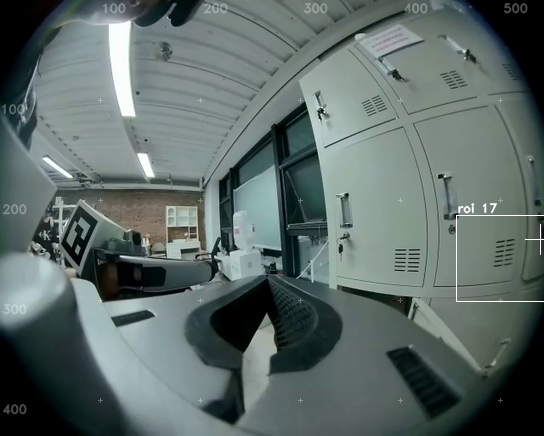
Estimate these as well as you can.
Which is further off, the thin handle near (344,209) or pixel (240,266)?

Pixel (240,266)

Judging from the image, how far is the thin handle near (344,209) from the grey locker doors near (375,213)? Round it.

9 centimetres

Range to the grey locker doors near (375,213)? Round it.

30 centimetres

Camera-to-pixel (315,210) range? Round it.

143 centimetres

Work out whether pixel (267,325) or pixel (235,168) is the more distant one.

Pixel (235,168)

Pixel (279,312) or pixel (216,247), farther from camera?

Pixel (216,247)

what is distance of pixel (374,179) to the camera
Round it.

29 centimetres

